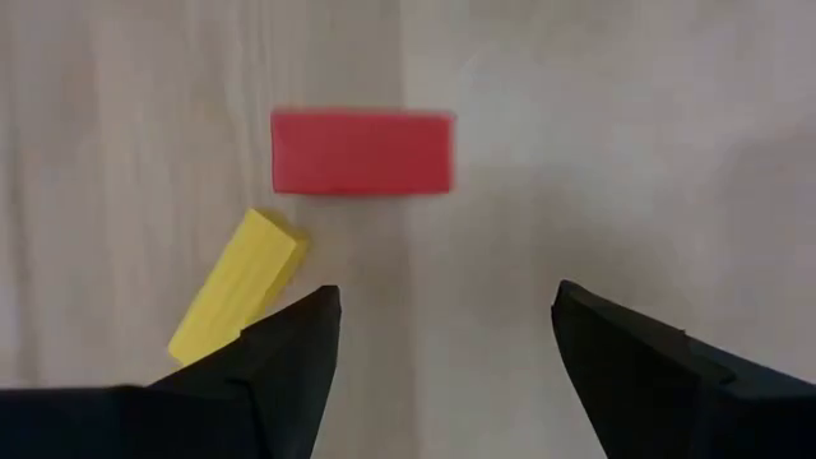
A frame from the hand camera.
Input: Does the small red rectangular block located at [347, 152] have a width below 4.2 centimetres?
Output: Yes.
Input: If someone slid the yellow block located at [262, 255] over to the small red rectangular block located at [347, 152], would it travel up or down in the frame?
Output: Up.
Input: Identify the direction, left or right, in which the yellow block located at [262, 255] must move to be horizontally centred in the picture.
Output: Right.
